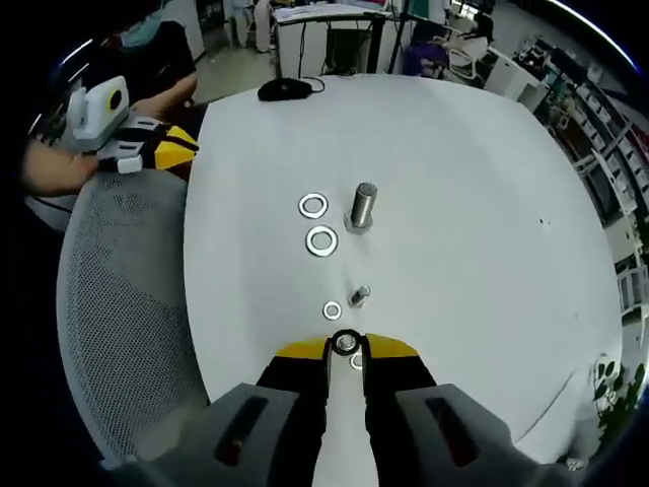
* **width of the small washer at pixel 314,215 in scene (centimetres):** 3.5
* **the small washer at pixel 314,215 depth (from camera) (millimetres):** 253
